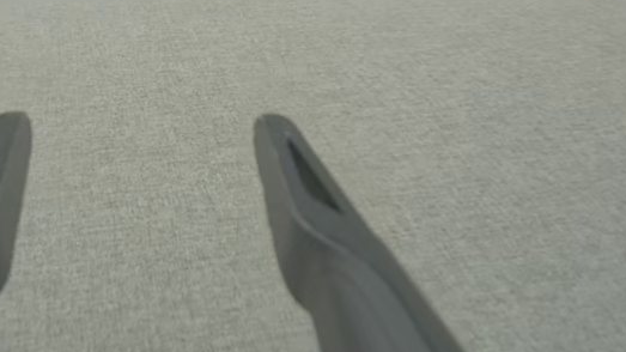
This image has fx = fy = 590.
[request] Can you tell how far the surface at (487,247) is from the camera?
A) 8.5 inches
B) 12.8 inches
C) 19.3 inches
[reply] A
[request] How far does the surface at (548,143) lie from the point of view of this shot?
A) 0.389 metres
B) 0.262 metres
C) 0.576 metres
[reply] B
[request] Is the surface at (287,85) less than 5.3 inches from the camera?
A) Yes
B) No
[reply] B
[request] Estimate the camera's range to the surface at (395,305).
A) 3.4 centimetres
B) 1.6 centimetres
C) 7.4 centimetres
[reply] C
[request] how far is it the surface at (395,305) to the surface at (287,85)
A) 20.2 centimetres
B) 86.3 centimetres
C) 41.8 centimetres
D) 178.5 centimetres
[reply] A
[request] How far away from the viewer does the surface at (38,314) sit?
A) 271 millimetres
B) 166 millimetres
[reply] B
